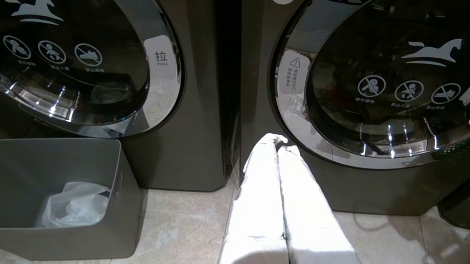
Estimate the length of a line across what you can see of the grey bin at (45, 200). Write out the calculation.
True size ≈ 36.2 cm
Edges: (44, 139), (47, 260)
Size in the image = √((47 - 44)² + (260 - 139)²) = 121 px
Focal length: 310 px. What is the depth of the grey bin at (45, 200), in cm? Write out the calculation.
Depth = focal length · true size / size in the image = 310 · 36.2 / 121 = 92.7 cm
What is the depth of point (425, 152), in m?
0.755
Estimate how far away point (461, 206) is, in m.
0.988
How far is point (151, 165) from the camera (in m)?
0.969
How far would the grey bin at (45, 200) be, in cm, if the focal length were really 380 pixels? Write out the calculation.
Depth = focal length · true size / size in the image = 380 · 36.2 / 121 = 113.7 cm
